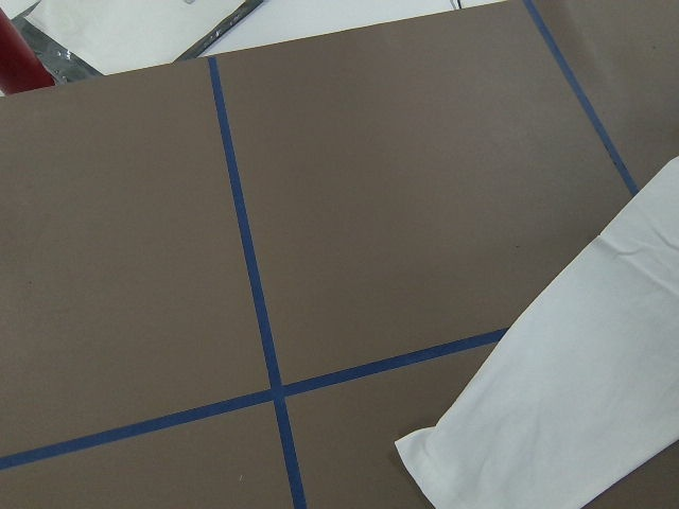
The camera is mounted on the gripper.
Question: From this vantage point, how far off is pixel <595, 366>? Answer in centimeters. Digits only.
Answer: 44.1

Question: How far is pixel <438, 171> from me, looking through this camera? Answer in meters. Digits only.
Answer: 0.522

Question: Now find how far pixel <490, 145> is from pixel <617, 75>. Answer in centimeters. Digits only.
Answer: 18.9

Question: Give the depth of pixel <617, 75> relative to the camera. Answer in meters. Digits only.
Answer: 0.573

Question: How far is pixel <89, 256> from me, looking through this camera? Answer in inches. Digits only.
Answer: 19.1

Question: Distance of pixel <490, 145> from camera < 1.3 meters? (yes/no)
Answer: yes

